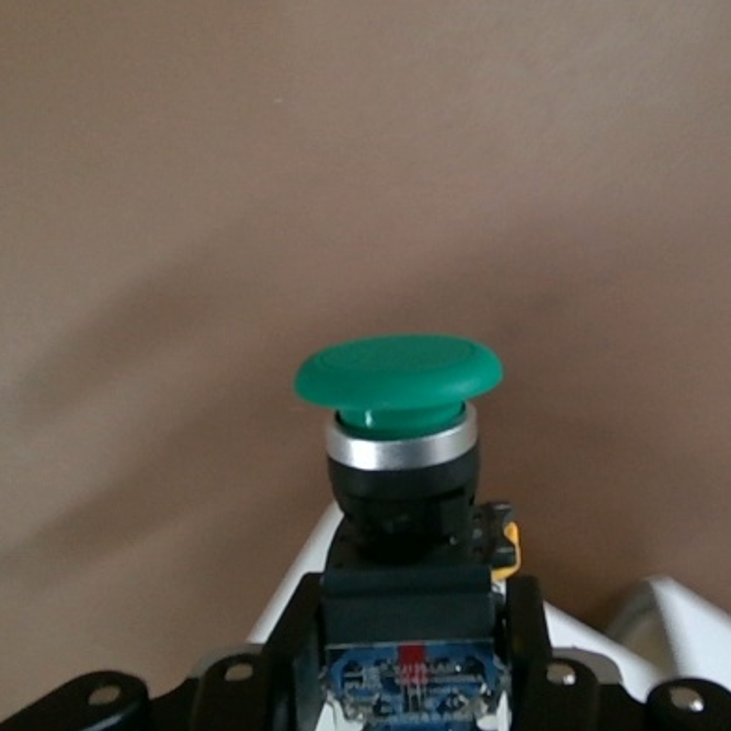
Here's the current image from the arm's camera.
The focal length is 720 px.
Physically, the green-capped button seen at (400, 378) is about 3.7 centimeters in length.
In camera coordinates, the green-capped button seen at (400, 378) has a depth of 12.9 centimeters.
